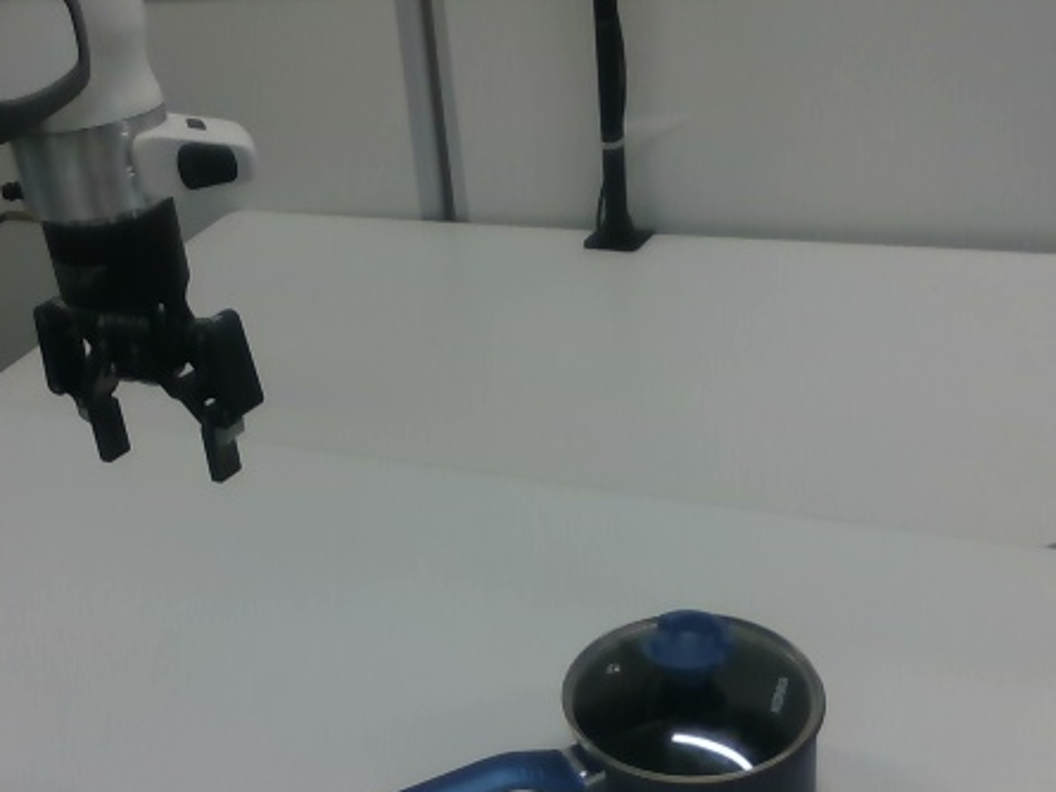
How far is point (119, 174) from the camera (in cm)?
77.0
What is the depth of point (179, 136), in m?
0.777
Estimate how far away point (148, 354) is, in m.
0.831
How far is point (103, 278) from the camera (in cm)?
79.9
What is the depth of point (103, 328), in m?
0.851
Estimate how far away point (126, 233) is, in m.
0.790
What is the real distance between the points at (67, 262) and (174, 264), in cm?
5.9
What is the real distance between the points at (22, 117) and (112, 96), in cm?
6.9
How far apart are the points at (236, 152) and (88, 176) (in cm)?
8.1
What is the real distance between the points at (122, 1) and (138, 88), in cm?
4.5
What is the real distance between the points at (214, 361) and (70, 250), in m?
0.099
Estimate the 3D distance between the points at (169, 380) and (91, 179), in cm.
12.4
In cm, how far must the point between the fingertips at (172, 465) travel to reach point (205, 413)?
7.1
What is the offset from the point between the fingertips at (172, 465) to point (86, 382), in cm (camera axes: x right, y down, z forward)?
-4.9, -4.9, -2.1
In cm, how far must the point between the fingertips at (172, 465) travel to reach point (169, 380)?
7.8
